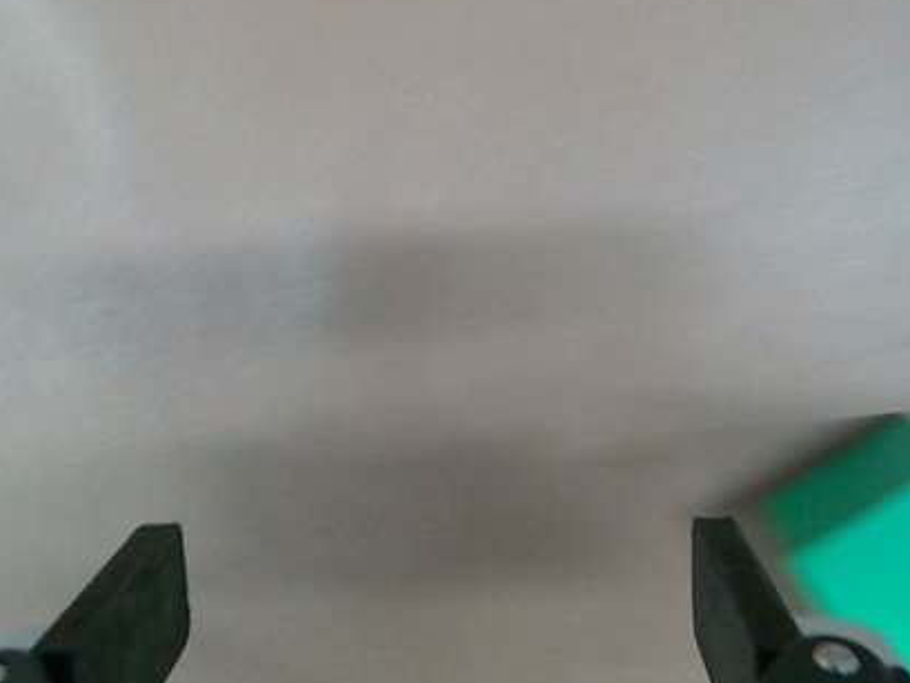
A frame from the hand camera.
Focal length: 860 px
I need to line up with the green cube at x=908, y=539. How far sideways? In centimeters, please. The side-to-side move that centers the gripper on the green cube at x=908, y=539 is 10.3 centimeters to the right.
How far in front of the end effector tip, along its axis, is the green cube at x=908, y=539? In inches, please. Measured along the approach axis, the fingertips are short of the green cube at x=908, y=539 by 0.9 inches.
